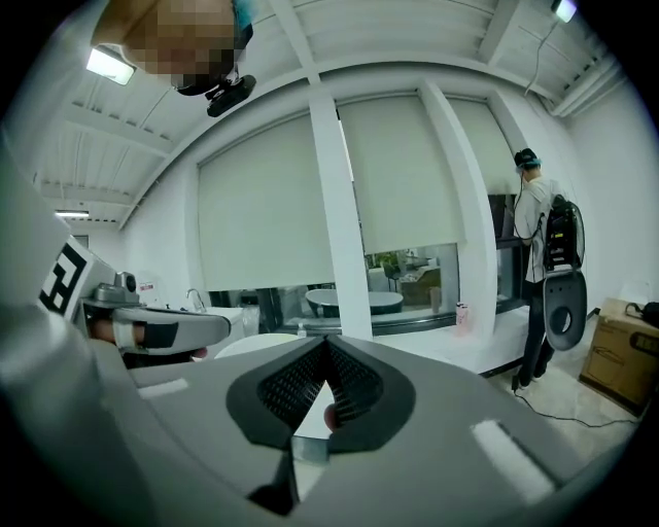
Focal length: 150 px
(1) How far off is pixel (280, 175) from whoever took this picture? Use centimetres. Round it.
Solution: Pixel (280, 175) sits about 119 cm away.
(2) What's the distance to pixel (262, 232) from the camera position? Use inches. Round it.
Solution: Estimated at 50 in.
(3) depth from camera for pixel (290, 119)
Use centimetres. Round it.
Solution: Roughly 114 cm.
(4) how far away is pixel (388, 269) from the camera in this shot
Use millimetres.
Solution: Somewhere near 1328 mm.
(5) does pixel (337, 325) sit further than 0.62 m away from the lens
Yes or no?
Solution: Yes.
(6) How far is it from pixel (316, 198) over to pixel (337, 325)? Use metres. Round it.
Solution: ~1.17 m
